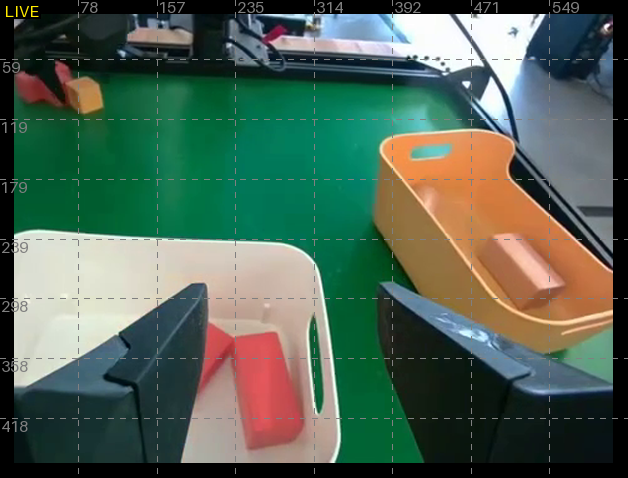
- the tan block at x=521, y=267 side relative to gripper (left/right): Right.
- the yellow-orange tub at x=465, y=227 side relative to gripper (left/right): Right.
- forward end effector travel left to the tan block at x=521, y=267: 201 mm.
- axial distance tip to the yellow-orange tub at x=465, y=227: 274 mm.
